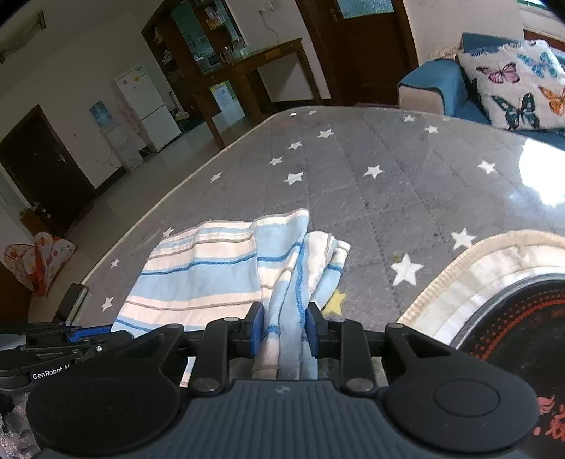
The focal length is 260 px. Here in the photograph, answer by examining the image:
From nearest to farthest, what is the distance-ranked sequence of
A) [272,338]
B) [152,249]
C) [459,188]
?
1. [272,338]
2. [459,188]
3. [152,249]

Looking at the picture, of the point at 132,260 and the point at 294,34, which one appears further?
the point at 294,34

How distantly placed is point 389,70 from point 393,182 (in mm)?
2022

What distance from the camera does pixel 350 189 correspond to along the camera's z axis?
0.275 metres

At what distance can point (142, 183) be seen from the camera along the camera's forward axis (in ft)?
9.643

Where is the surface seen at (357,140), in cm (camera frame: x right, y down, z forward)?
(10.7, -14.8, 34.3)

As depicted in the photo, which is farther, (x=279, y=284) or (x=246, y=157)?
(x=246, y=157)

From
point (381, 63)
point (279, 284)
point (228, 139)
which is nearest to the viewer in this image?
point (279, 284)

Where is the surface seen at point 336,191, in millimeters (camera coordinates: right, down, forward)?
(60, -59, 281)

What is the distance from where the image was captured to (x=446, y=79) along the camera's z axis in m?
0.770

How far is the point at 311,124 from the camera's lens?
43.6 centimetres

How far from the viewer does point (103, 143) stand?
11.060 feet

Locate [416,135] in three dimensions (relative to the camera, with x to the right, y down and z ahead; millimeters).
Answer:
(185, -152, 306)

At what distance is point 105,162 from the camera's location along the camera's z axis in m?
3.514

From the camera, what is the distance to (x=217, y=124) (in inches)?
132.13

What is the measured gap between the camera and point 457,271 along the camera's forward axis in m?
0.168

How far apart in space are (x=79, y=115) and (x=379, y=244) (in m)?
4.717

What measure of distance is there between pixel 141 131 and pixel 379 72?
3596 millimetres

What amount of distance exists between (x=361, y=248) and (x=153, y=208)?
0.383m

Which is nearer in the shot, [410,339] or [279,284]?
[410,339]

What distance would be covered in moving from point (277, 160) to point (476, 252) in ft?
0.968

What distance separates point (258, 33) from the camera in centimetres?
192.3

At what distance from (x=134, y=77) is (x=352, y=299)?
172.45 inches
